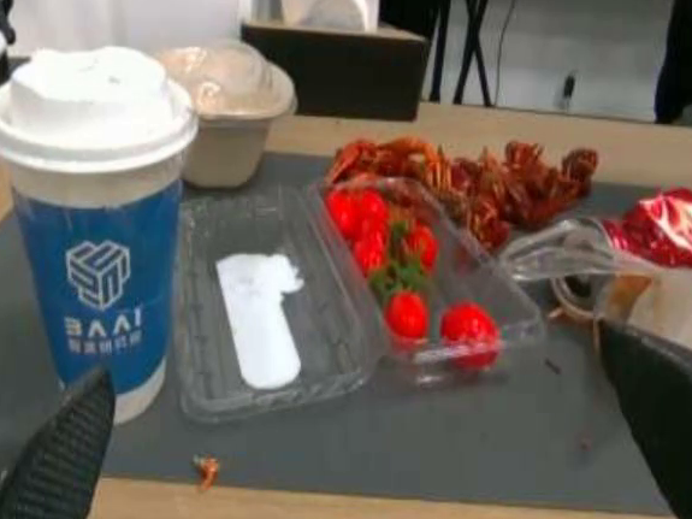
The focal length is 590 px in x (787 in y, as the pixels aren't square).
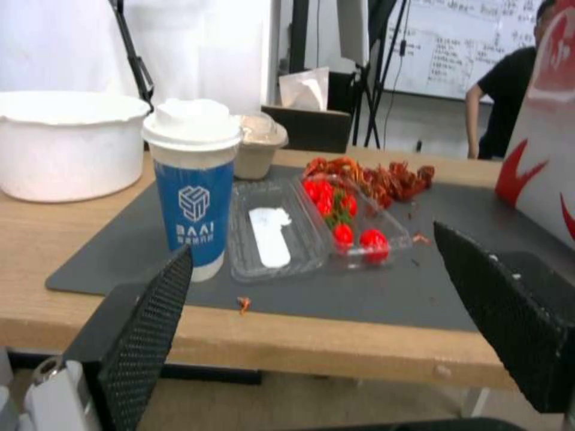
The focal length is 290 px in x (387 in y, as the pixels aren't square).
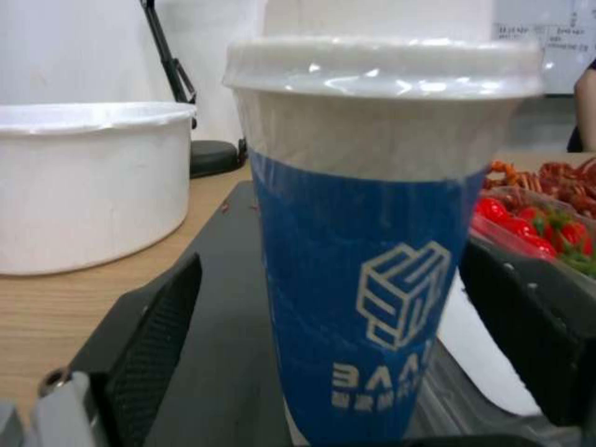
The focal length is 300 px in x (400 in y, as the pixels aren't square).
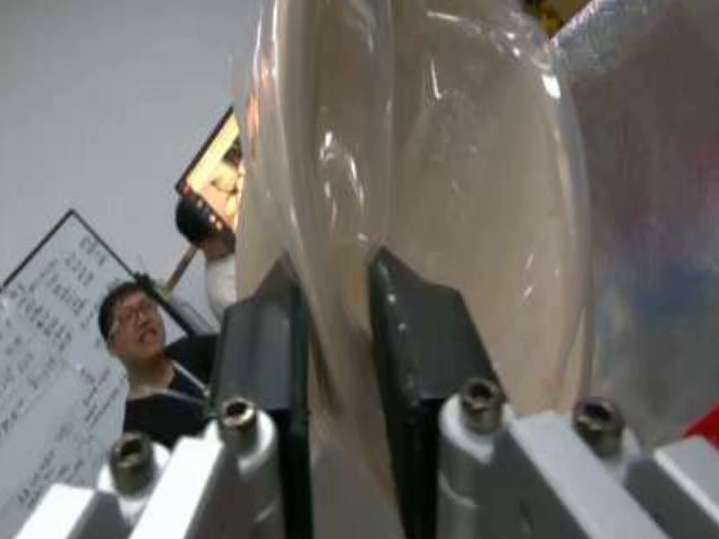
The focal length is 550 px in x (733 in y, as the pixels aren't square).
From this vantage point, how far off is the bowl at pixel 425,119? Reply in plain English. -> Maybe 0.178m.
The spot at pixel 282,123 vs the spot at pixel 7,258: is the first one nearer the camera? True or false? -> True.
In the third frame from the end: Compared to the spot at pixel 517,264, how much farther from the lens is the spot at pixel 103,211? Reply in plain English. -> Approximately 0.320m.
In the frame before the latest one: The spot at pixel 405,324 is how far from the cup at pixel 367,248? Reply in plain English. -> 0.024m or so.
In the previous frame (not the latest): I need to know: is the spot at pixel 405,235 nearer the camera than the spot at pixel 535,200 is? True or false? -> True.
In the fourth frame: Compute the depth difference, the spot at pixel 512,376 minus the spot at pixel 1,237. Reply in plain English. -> Estimated -2.268m.
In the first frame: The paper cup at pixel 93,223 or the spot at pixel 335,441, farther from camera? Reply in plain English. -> The spot at pixel 335,441 is deeper.
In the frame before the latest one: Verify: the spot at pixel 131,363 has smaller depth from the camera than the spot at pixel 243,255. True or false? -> True.
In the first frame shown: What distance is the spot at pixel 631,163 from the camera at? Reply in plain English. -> 0.738m from the camera.
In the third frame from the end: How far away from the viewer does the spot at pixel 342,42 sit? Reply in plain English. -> Depth: 1.589m.
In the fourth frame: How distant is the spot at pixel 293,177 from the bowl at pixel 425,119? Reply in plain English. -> It comes to 0.065m.
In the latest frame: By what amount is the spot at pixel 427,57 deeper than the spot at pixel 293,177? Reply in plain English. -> I'd say 0.054m.
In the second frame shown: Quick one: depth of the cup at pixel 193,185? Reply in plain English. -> About 0.256m from the camera.
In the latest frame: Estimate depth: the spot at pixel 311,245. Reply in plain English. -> 0.125m.
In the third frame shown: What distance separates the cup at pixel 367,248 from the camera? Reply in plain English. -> Around 0.075m.
